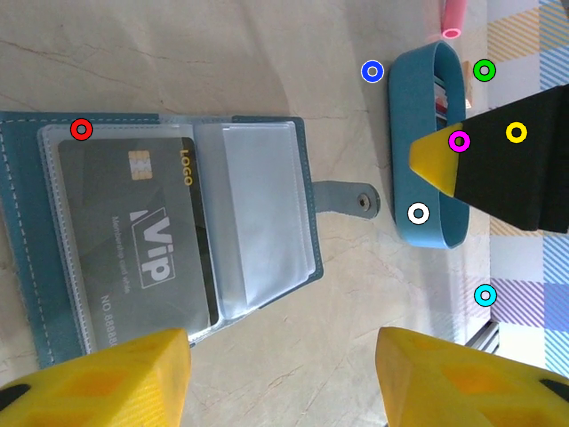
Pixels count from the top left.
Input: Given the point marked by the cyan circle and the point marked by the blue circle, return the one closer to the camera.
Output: point marked by the blue circle
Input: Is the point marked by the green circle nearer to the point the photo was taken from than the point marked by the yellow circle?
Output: no
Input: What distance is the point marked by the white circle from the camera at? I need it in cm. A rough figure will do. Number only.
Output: 31
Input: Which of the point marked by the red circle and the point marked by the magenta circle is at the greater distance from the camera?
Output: point marked by the magenta circle
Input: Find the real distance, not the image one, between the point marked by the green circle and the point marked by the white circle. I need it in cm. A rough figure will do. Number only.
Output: 48
